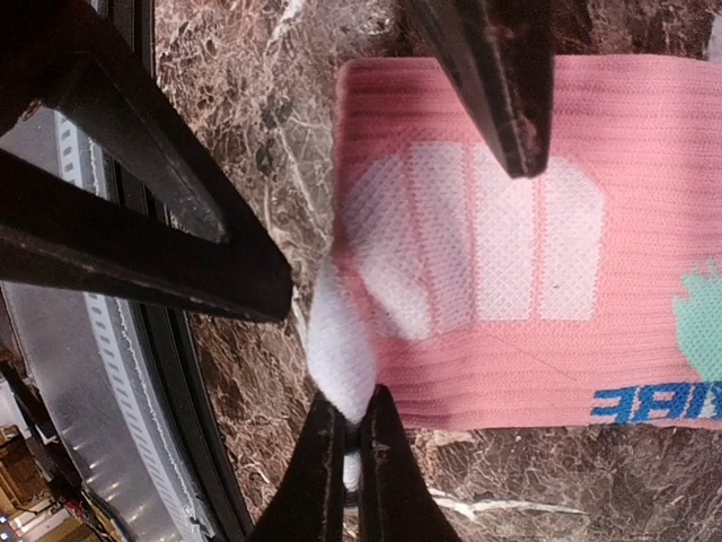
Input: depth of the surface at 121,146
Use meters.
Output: 0.060 m
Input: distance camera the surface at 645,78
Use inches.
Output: 2.5 in
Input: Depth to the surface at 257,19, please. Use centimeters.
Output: 11.3 cm
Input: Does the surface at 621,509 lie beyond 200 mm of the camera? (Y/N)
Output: N
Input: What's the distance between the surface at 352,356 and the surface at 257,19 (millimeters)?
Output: 116 mm
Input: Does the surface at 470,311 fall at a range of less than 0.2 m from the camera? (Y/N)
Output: Y
